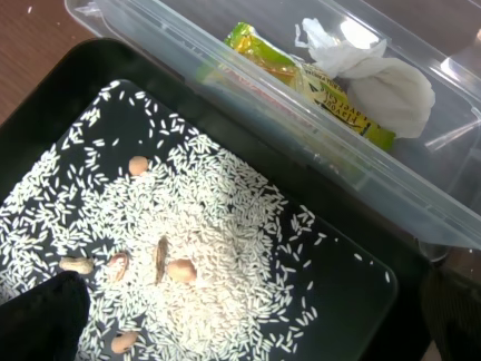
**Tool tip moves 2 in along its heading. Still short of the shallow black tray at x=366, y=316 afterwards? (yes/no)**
yes

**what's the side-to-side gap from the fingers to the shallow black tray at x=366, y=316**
right 7.6 cm

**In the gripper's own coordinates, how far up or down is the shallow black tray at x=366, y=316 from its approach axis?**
down 12.4 cm

